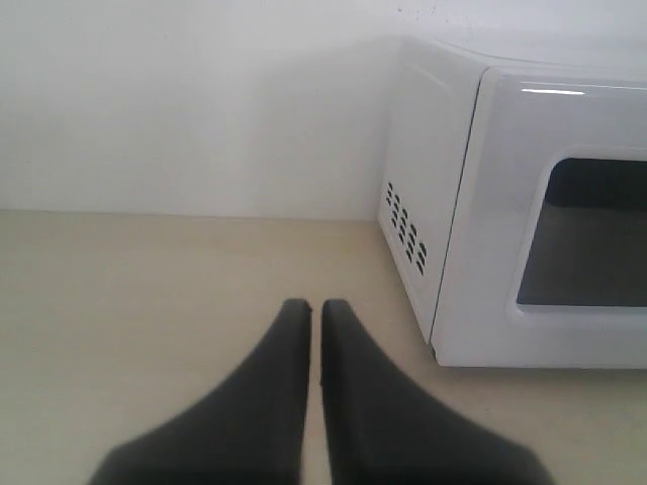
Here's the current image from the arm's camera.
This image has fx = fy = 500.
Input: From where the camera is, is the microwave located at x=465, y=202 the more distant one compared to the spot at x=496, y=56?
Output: no
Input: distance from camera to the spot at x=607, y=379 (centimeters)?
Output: Measured from the camera, the spot at x=607, y=379 is 41.8 centimeters away.
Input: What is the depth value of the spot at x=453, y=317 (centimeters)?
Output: Measured from the camera, the spot at x=453, y=317 is 37.4 centimeters away.
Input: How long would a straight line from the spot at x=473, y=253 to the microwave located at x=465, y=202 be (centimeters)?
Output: In the real scene, the spot at x=473, y=253 and the microwave located at x=465, y=202 are separated by 3.8 centimeters, point to point.
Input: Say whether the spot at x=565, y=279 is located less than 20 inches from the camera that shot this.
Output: yes
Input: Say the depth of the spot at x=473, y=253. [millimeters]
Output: In camera coordinates, the spot at x=473, y=253 has a depth of 355 millimeters.
